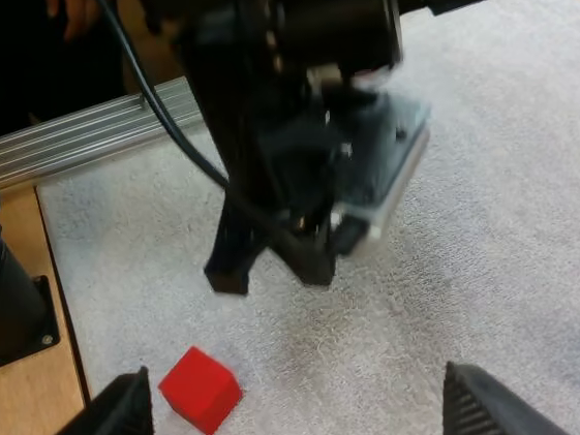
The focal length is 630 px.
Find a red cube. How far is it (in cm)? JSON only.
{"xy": [201, 391], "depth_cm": 43.3}
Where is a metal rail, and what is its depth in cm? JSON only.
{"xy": [52, 148], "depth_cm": 66.9}
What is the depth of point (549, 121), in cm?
62.1
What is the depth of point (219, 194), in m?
0.613
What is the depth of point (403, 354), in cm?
47.4
